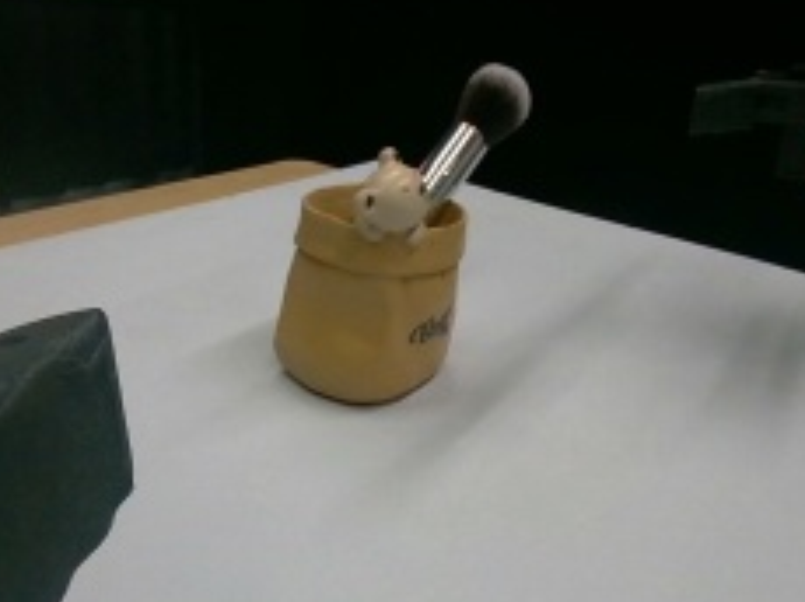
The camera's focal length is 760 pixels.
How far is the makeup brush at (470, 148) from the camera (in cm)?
31.7
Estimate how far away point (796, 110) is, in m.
0.402
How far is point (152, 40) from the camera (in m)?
2.514
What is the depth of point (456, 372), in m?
0.374
